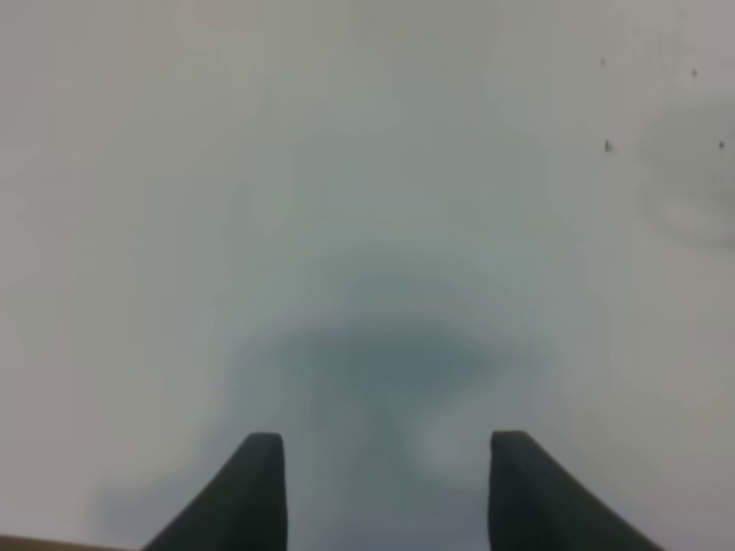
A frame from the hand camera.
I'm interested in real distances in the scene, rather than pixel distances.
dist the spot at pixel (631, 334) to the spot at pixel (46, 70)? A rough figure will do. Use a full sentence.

The vector from the spot at pixel (631, 334) to the spot at pixel (46, 70) has a length of 0.36 m.

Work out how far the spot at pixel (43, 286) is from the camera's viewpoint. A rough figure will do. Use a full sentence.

The estimated depth of the spot at pixel (43, 286) from the camera is 0.36 m.

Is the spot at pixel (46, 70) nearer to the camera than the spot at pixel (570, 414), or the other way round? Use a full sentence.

Between the spot at pixel (570, 414) and the spot at pixel (46, 70), the one closer to the camera is the spot at pixel (570, 414).

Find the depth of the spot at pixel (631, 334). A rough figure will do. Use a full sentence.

The estimated depth of the spot at pixel (631, 334) from the camera is 0.36 m.

